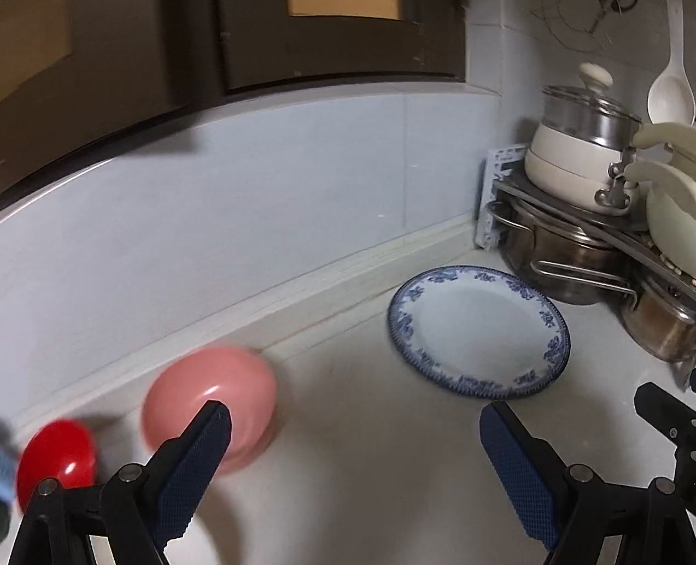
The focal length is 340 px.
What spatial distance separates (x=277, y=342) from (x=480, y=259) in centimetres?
31.4

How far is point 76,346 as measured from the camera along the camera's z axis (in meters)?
0.24

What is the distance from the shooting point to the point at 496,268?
457 mm

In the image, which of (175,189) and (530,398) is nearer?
(175,189)

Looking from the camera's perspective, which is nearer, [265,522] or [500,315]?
[265,522]

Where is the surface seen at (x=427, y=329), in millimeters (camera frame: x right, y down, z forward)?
(90, 52, 367)

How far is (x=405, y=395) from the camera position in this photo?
0.987 feet

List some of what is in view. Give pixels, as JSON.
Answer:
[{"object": "red bowl", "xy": [59, 457]}, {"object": "pink bowl", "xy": [212, 394]}]

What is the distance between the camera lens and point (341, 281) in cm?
38.1

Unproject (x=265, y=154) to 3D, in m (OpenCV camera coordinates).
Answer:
(-0.072, -0.113, 0.274)

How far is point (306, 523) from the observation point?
0.681 ft

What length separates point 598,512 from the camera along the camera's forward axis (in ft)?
0.15

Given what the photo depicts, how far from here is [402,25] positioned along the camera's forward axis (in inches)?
12.93

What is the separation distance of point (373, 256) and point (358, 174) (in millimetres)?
107

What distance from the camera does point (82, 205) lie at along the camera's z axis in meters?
0.20

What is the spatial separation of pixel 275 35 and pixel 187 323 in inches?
12.10

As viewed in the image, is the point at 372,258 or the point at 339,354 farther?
the point at 372,258

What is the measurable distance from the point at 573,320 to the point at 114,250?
509mm
